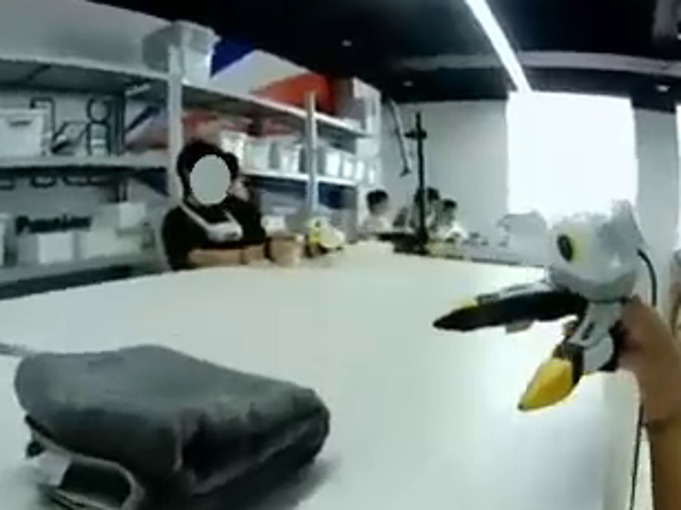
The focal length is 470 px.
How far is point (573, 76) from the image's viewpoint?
4.38 metres

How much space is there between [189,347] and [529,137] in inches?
199.40

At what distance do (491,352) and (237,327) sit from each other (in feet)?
1.39

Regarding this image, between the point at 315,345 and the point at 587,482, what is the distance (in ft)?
1.46

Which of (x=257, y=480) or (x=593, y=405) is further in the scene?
(x=593, y=405)

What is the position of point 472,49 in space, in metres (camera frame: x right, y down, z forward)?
(1.410, -2.055, 4.274)

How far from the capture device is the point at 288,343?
0.67m

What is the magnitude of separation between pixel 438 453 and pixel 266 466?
0.15 metres

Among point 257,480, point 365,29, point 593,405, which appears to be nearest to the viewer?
point 257,480

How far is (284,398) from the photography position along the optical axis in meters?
0.28

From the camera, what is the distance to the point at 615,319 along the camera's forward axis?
1.016ft

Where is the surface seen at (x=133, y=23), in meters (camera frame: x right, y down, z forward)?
(-1.273, -1.659, 2.726)

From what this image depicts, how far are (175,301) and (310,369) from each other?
1.813 feet

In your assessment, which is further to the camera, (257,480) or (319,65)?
(319,65)

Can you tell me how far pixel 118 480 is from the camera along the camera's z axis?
19.1cm

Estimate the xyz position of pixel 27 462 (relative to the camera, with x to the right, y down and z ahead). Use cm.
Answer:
(-20.5, 13.6, 23.9)

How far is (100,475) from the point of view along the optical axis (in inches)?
7.59

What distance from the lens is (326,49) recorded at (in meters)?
4.18

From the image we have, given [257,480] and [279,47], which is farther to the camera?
[279,47]

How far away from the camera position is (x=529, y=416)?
43.8cm

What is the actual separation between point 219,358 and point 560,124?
511.7 centimetres

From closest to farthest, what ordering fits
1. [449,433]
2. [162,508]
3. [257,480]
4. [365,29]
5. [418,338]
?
[162,508] → [257,480] → [449,433] → [418,338] → [365,29]

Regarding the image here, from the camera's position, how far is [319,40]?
399.3 cm
